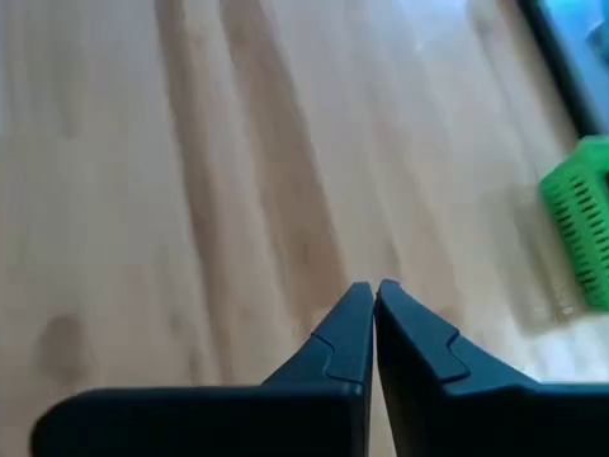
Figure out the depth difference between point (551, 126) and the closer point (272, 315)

6.8 inches

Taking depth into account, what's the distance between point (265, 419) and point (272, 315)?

8.0 inches

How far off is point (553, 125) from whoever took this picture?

16.1 inches

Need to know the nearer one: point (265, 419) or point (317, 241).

Point (265, 419)

